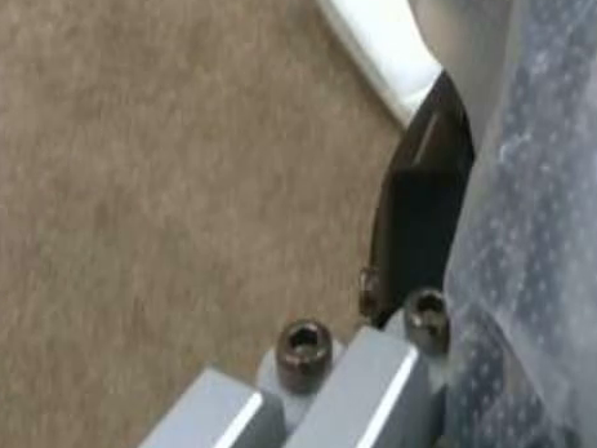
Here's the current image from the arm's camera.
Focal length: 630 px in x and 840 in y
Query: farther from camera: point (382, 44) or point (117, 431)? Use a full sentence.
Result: Of the pair point (382, 44) and point (117, 431), the one farther out is point (382, 44).
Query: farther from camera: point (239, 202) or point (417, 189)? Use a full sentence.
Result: Of the pair point (239, 202) and point (417, 189), the one farther out is point (239, 202).
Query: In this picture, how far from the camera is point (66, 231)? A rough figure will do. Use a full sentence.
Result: Point (66, 231) is at a depth of 40 cm.
